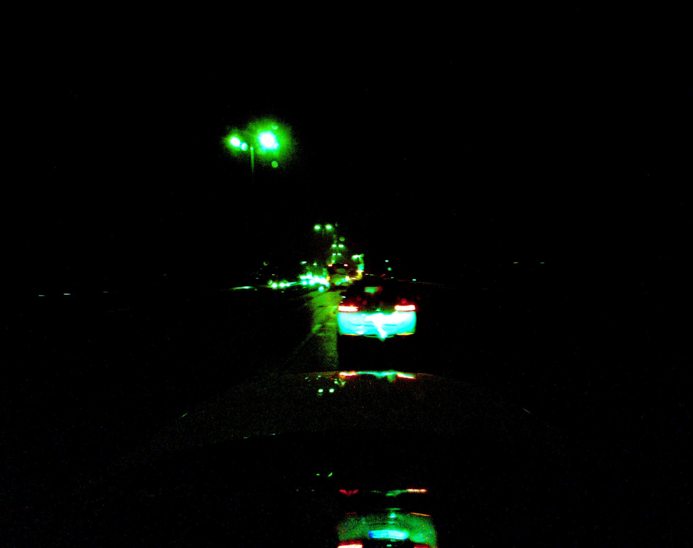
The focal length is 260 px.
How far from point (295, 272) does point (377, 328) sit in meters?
66.1

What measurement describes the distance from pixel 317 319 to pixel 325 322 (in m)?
0.70

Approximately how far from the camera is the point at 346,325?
5155 mm

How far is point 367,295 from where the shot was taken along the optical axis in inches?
204

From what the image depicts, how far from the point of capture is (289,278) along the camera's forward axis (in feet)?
227

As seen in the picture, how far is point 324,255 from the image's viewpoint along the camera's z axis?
4560cm

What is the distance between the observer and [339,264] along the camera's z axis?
31620mm

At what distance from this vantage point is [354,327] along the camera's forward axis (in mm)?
5132

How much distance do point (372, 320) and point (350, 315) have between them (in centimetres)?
44

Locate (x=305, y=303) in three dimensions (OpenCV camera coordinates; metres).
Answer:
(-2.61, 1.74, 14.83)

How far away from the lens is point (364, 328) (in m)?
5.14

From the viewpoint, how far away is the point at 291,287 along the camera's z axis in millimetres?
23034

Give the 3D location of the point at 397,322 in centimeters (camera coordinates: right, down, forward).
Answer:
(92, 98, 516)

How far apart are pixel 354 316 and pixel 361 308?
22cm

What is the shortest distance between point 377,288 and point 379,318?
60 cm

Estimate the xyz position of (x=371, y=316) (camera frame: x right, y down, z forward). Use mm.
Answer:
(403, 854, 5129)

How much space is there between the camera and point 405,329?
511cm
